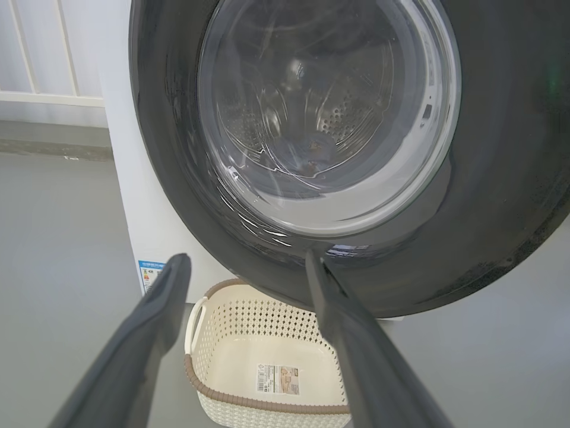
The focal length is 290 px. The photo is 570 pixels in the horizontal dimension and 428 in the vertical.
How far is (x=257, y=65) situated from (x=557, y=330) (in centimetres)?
90.7

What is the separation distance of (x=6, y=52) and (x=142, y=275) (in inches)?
42.94

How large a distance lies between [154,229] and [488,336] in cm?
75.8

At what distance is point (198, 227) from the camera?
0.441 metres

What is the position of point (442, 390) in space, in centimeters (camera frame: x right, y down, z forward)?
(28.7, 32.2, 55.3)

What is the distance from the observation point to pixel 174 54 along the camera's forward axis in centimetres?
34.6

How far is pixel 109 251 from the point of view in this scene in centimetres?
72.3

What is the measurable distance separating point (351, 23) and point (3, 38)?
1281 millimetres

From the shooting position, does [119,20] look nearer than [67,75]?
Yes

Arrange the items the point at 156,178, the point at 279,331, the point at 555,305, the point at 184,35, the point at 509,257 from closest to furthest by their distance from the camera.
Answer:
the point at 509,257 → the point at 184,35 → the point at 156,178 → the point at 279,331 → the point at 555,305

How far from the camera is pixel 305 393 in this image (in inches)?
20.04

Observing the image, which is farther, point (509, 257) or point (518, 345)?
point (518, 345)

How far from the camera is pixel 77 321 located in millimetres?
555

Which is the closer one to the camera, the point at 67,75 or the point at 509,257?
the point at 509,257

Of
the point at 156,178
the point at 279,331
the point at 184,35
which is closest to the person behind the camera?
the point at 184,35

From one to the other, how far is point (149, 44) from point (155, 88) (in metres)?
0.052

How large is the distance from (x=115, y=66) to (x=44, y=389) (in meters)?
0.532

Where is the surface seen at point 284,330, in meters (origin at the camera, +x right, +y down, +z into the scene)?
(-0.002, 0.235, 0.591)

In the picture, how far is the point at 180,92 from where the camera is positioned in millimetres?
375

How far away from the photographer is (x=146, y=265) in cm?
55.4

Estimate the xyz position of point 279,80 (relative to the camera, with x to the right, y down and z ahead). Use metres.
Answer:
(-0.008, -0.195, 0.418)

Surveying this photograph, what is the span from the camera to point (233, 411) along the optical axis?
0.361 m

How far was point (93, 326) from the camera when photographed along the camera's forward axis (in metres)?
0.552
